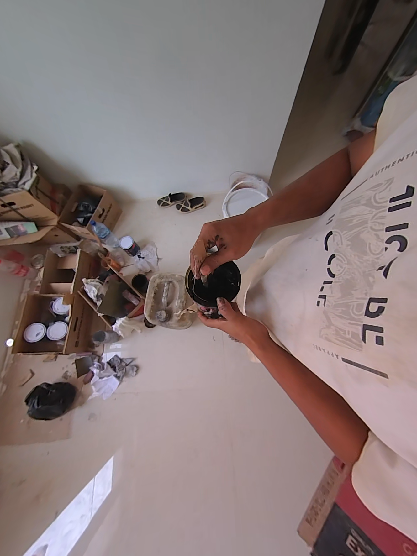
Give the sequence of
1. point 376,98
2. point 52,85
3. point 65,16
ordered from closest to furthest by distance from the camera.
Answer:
1. point 65,16
2. point 52,85
3. point 376,98

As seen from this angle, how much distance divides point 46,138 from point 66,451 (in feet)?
5.913

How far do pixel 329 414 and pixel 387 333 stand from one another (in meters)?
0.206

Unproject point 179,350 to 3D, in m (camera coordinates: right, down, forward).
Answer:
(-0.212, 0.527, 1.394)

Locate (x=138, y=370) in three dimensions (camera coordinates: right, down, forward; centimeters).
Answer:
(-45.1, 60.1, 124.8)

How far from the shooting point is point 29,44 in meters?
0.609

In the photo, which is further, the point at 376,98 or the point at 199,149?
the point at 376,98

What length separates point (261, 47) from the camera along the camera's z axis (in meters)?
0.786

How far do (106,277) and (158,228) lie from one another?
583mm

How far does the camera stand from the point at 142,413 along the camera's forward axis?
123.1 cm

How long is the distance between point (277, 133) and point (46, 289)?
180.8cm

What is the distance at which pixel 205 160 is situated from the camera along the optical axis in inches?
52.23

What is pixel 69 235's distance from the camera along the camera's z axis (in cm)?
152.2

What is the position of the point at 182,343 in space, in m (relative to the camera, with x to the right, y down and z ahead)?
(-0.188, 0.479, 1.422)

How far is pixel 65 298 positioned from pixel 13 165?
82.2 cm

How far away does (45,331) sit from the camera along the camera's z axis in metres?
1.099

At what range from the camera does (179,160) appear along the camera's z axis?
4.200 feet

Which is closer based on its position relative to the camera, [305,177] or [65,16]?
[305,177]

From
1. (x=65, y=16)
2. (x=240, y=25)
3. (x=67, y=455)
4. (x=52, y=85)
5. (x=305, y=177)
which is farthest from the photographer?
(x=67, y=455)

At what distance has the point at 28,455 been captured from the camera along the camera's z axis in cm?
108.3

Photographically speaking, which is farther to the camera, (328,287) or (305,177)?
(305,177)

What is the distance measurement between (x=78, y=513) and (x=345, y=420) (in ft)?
5.164

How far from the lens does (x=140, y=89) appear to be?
2.483 ft
